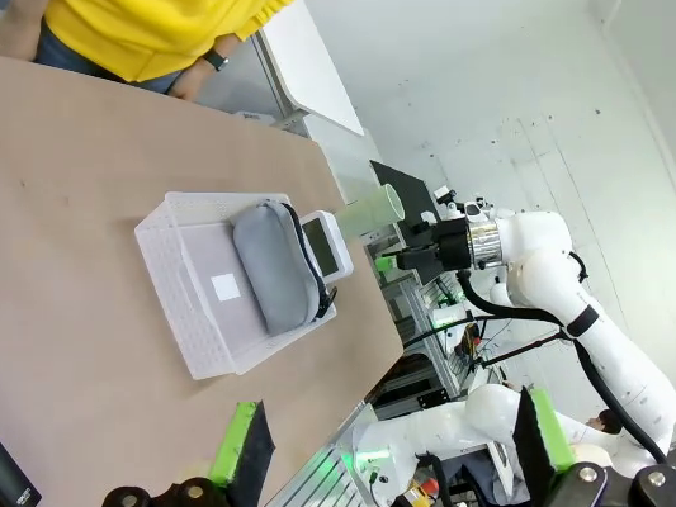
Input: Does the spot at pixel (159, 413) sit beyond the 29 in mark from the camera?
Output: No
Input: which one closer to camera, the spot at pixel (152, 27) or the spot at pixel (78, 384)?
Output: The spot at pixel (78, 384)
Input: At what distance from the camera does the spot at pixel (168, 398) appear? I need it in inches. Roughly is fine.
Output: 18 in
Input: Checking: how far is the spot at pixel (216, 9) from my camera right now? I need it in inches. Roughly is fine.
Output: 24 in
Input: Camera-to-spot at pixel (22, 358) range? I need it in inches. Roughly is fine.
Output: 13 in
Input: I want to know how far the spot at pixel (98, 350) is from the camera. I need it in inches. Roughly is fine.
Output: 16 in
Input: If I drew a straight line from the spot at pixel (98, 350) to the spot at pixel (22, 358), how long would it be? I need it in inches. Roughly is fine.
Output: 3 in
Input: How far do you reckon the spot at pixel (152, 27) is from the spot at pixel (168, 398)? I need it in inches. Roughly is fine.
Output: 20 in
